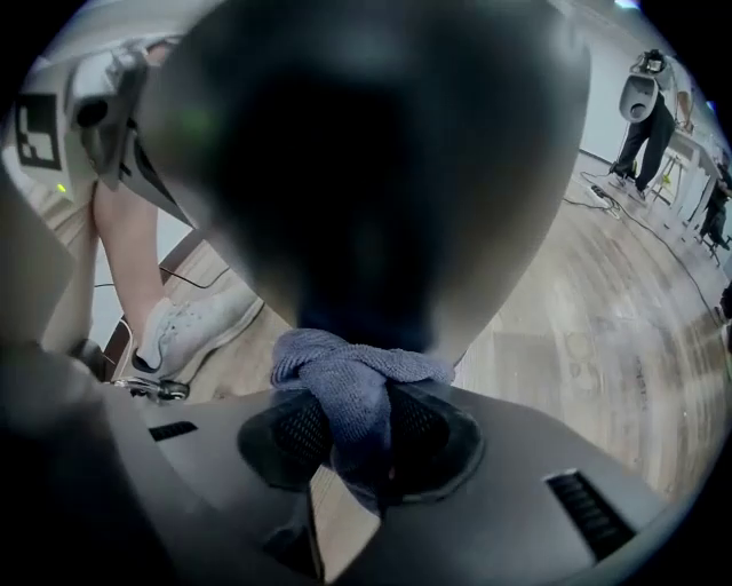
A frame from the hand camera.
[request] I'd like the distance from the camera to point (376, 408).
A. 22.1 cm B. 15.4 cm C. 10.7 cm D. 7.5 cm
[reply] D
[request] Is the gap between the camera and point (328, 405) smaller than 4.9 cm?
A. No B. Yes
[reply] A
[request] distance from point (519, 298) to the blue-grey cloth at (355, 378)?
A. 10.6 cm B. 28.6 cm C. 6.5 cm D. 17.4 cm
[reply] B
